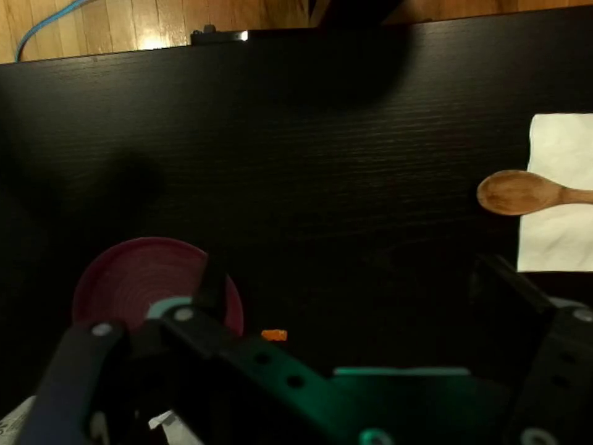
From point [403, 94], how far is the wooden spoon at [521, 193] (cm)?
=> 15.9cm
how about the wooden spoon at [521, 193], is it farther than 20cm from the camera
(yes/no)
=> yes
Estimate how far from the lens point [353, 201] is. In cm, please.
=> 48.8cm
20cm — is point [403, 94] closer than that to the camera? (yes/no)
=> no
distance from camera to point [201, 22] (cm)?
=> 139.6cm
